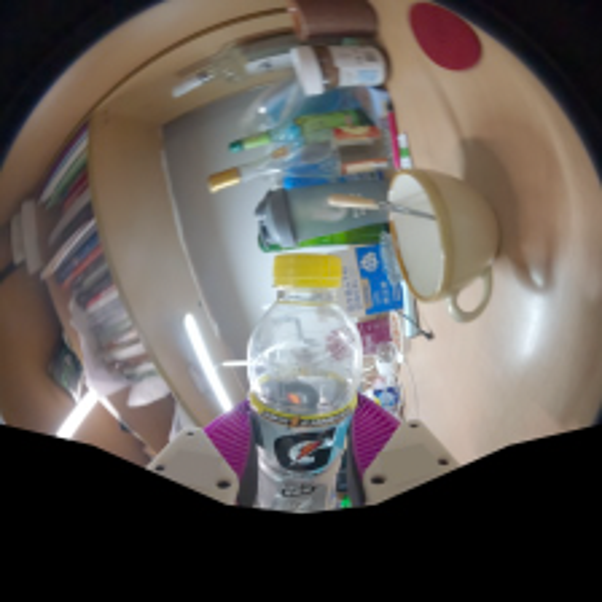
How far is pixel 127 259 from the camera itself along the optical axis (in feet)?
1.055

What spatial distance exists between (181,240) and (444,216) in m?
0.569

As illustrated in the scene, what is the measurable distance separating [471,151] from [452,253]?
9.9 cm

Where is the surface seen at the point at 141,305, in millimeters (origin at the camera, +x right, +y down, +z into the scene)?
(-288, 10, 346)

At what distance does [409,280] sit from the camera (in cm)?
17.5

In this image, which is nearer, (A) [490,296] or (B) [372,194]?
(A) [490,296]

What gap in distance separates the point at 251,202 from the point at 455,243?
0.610 m

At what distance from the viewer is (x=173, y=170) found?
563 millimetres

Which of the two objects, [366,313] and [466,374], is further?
[366,313]

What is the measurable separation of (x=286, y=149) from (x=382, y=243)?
221mm

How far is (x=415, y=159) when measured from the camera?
0.729 ft

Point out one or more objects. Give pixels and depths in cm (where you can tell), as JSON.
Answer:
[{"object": "clear Gatorade bottle", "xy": [305, 377]}, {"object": "beige cup", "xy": [442, 232], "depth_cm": 10.8}]

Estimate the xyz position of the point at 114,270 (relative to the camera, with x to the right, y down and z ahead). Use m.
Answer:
(-0.310, -0.049, 0.290)

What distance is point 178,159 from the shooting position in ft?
1.809

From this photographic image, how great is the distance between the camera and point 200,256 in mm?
683

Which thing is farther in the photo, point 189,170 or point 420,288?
point 189,170

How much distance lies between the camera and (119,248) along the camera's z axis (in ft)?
0.987

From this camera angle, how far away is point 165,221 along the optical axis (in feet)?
1.474
